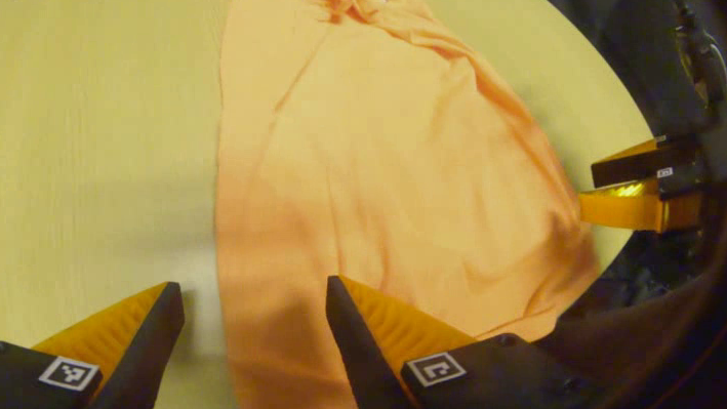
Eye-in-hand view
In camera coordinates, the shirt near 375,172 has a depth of 24cm.
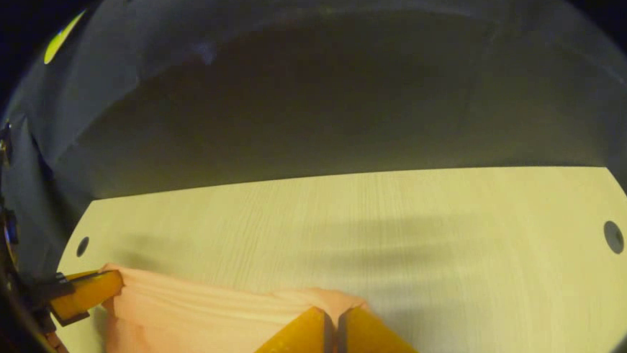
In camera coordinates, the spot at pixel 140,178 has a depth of 36cm.
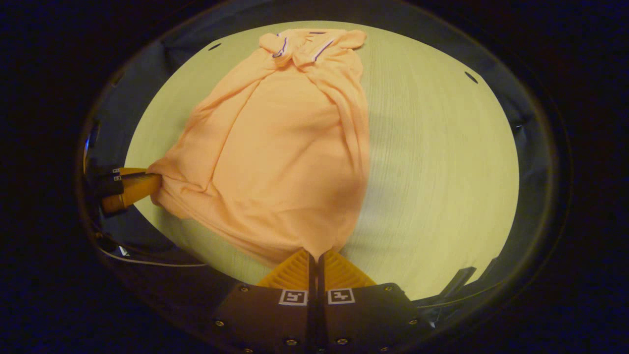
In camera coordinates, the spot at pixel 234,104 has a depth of 17cm.
